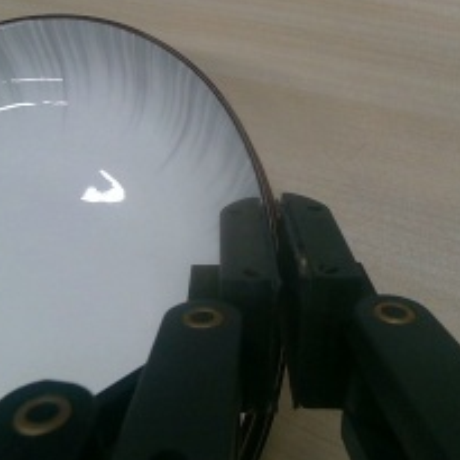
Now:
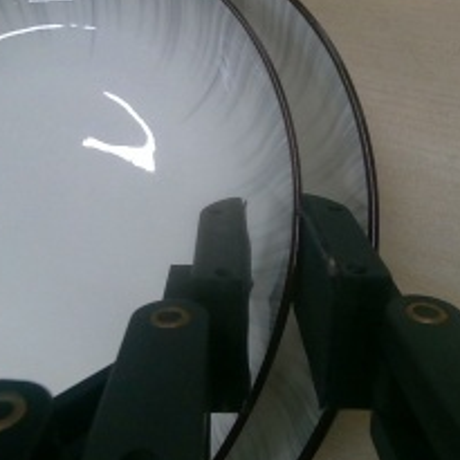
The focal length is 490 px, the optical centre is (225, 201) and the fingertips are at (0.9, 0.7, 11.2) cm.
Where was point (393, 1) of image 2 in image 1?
[308, 101]
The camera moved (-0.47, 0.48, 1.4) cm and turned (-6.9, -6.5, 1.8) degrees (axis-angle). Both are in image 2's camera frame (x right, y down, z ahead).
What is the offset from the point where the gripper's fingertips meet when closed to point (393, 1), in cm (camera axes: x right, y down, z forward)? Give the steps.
Same point in image 1: (308, 101)
Lens distortion: small
Without the rotation = (308, 101) rotated by (6.9, 6.5, -1.8) degrees = (366, 30)
Disparity in y = 30 − 1 = 29 px
Pixels from centre = 30 − 201 = -171 px
Depth = (focal length × move down − pixels from centre × move ahead) ÷ disparity = (490 × 0.48 − (-171) × 1.4) ÷ 29 = (235.2 − (-239.4)) ÷ 29 = 474.6 ÷ 29 = 16.4 cm
Right of the camera = (x − centre x) × depth ÷ focal length = (393 − 225) × 16.4 ÷ 490 = 5.6 cm
Down from the camera = (y − centre y) × depth ÷ focal length = (1 − 201) × 16.4 ÷ 490 = -6.7 cm
Offset = (right, down, depth) − fingertips = (5.6, -6.7, 16.4) − (0.9, 0.7, 11.2) = (4.7, -7.4, 5.2) cm
Would closing now pinch that exact spot? no
